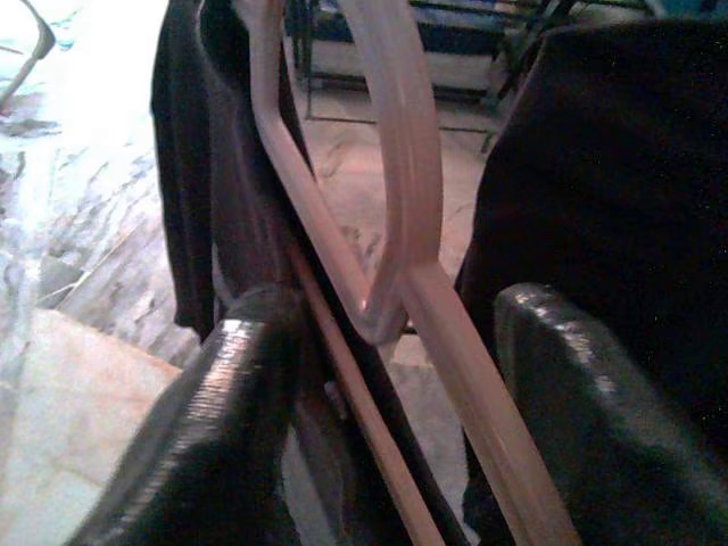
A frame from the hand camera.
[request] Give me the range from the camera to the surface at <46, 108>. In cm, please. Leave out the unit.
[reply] 115.5
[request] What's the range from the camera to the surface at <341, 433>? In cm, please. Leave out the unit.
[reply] 11.8
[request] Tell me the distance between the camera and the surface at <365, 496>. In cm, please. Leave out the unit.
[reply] 11.9
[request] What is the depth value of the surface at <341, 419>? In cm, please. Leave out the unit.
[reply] 11.9
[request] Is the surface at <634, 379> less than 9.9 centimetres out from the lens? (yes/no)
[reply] yes
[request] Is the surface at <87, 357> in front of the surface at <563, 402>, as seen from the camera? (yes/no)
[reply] no
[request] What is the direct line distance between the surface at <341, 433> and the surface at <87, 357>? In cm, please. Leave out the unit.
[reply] 85.1
